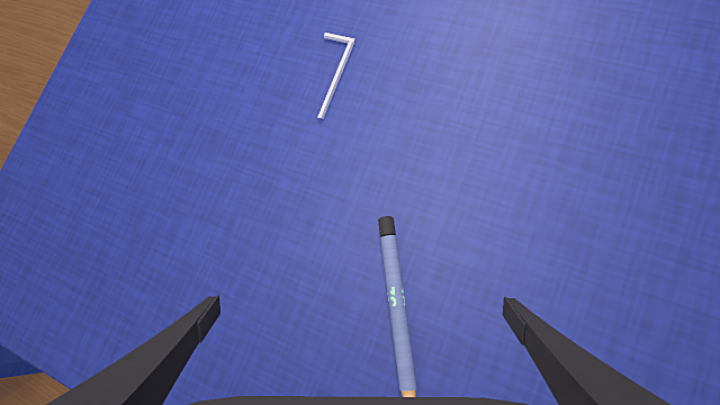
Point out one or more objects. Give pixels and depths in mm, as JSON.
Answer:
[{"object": "hex key", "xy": [339, 71], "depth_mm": 307}, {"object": "pen", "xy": [397, 307], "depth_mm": 254}]

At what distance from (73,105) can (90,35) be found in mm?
65

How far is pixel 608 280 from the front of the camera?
0.788ft

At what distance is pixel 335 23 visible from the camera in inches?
12.67

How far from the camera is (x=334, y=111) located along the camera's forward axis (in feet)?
0.999

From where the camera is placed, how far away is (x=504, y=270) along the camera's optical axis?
25.4cm

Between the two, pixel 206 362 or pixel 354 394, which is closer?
pixel 354 394

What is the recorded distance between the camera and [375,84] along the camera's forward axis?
0.992ft

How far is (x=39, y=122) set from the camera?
36.8cm

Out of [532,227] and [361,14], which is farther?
[361,14]

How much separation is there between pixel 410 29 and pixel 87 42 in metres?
0.277

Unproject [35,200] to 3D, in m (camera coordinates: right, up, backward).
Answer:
(-0.256, 0.001, -0.349)

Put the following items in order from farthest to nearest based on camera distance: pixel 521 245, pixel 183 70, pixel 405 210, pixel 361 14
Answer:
pixel 183 70 → pixel 361 14 → pixel 405 210 → pixel 521 245

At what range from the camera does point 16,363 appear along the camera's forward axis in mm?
1280

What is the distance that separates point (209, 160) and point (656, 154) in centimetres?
28.4

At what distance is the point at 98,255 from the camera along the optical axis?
1.057 ft

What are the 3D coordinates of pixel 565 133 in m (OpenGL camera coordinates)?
(0.123, 0.041, -0.264)

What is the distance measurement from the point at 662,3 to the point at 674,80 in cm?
5.1
